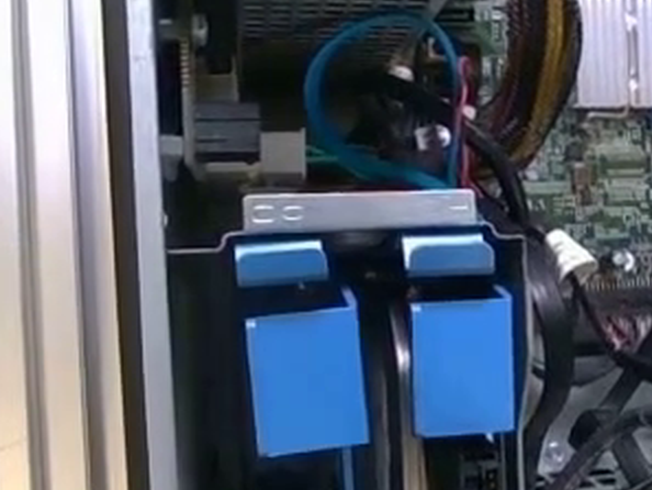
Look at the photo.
Which one is more in the foreground, the spot at pixel (486, 405) or the spot at pixel (609, 97)? Tell me briefly. -> Looks like the spot at pixel (486, 405).
Give the depth of the spot at pixel (622, 414) relative to the camera. Give it in centimetres. No need to be exact. Tell me briefly. -> Approximately 28 centimetres.
Is it the spot at pixel (611, 102) or the spot at pixel (299, 231) that's closer to the camera? Tell me briefly. -> The spot at pixel (299, 231) is in front.
From the camera, how far is the spot at pixel (413, 447) in centimetres? No need to be exact. Tell me briefly. -> It's about 17 centimetres away.
I want to know how far the spot at pixel (516, 132) is from the camera. Give it in centimetres. No need to be exact. Tell me briefly. -> Maybe 24 centimetres.
Q: distance between the spot at pixel (611, 102) and the spot at pixel (299, 231) in centimetres? No need to be exact. Tell me briefly. -> Around 18 centimetres, point to point.
